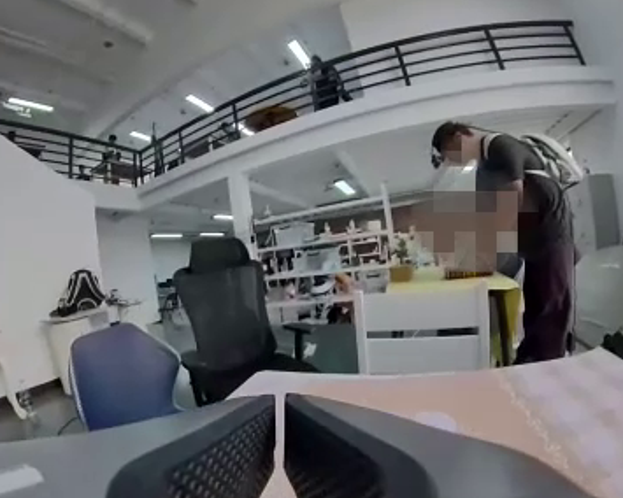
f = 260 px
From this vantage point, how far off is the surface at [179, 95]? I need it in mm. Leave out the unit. 5862
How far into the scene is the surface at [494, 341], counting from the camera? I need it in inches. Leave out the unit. 49.6
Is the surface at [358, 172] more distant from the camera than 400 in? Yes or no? no
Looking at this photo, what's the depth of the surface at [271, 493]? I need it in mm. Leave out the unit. 214
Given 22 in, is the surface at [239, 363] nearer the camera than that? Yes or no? no
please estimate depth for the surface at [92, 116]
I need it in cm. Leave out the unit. 521.0
